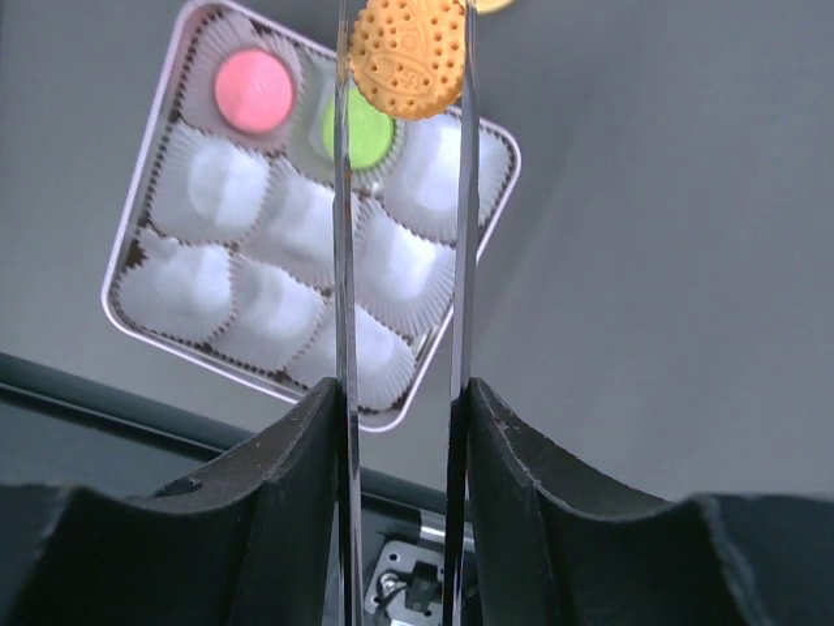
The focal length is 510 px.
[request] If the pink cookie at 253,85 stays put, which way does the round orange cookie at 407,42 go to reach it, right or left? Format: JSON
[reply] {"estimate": "left"}
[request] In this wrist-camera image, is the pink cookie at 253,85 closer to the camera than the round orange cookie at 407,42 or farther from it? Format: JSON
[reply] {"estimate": "farther"}
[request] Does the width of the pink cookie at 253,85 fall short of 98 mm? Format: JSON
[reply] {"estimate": true}
